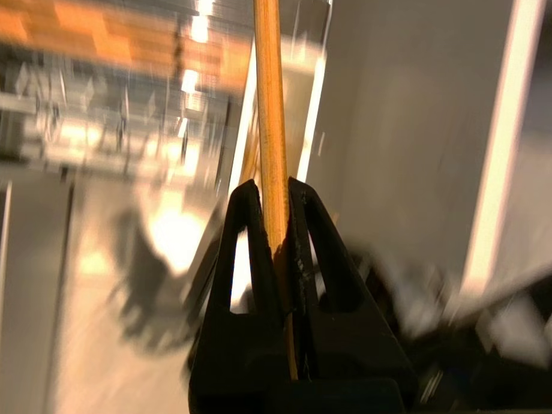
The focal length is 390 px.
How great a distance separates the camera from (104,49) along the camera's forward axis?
1.238ft

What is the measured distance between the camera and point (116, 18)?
1.235ft

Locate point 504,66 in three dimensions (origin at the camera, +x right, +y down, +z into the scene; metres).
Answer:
(0.121, -0.075, 0.217)

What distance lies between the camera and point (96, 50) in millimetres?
376

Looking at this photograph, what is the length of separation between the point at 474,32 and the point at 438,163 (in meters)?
0.079

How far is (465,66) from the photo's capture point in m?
0.245

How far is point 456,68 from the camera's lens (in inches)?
9.99

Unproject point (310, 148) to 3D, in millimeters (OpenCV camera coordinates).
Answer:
(35, -62, 418)

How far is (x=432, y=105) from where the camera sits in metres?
0.272

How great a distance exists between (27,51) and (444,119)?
401mm

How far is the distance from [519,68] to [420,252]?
123 millimetres

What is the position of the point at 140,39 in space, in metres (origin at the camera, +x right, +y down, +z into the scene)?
(-0.138, -0.169, 0.383)

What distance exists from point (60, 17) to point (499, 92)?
388 mm

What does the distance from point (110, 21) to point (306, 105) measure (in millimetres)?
215

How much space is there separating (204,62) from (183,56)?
2.2cm

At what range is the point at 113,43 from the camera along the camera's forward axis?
378 millimetres

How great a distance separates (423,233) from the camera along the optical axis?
0.885 ft

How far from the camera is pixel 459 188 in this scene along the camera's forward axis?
0.239m
